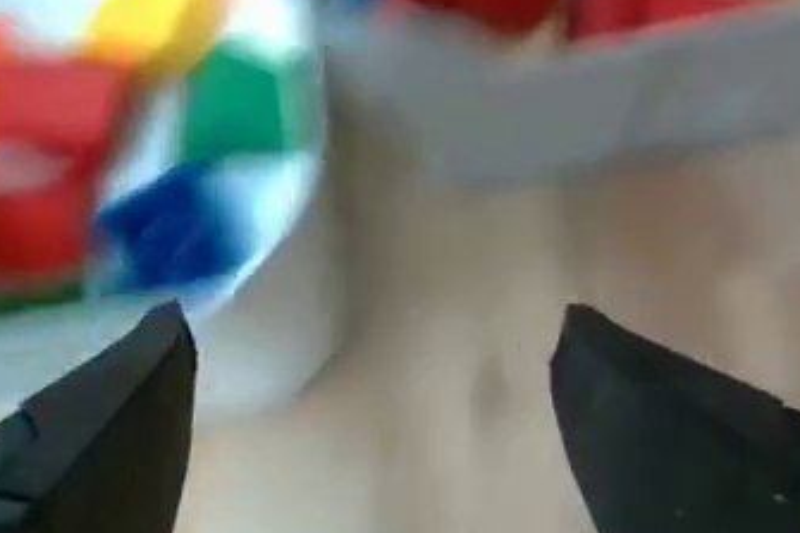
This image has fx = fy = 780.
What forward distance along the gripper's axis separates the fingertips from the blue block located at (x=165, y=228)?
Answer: 3.2 inches.
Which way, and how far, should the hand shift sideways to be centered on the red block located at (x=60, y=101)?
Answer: Left by 3.1 inches.
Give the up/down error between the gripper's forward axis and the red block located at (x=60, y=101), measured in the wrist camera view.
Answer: Up by 0.4 inches.
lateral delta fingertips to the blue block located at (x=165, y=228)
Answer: Left by 1.7 inches.
